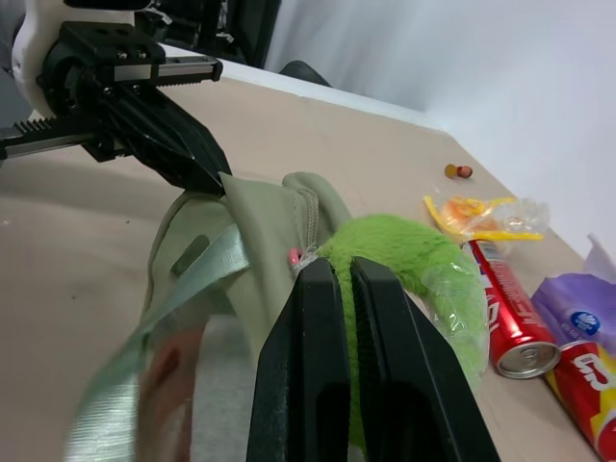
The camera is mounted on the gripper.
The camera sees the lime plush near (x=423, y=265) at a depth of eleven centimetres.
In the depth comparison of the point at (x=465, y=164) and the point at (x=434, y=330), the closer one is the point at (x=434, y=330).
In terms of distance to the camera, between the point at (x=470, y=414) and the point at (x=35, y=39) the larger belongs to the point at (x=35, y=39).
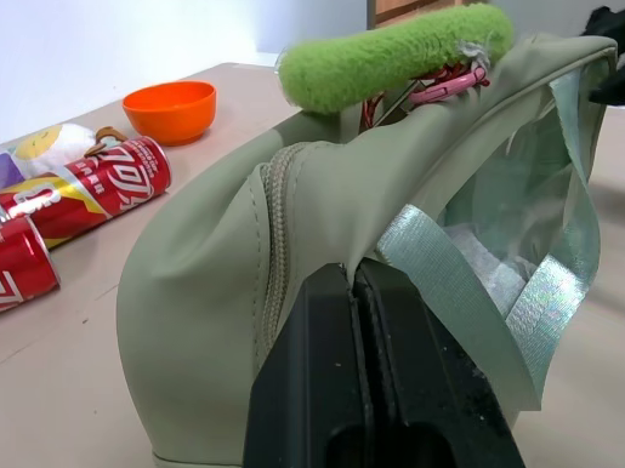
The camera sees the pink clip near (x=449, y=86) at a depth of fourteen centimetres.
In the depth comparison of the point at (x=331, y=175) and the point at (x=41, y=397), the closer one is the point at (x=331, y=175).
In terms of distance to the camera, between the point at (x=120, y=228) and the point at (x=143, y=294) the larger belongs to the point at (x=120, y=228).
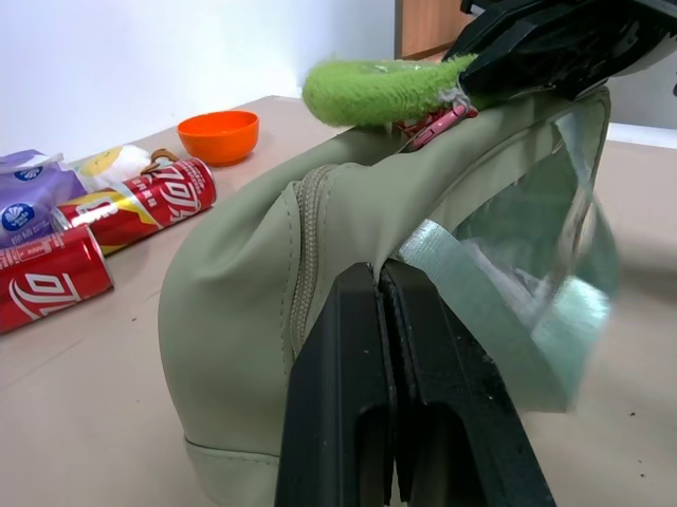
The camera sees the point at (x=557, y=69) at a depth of sixteen centimetres.
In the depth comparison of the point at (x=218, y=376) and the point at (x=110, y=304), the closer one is the point at (x=218, y=376).
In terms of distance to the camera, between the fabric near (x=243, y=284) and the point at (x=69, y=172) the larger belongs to the point at (x=69, y=172).
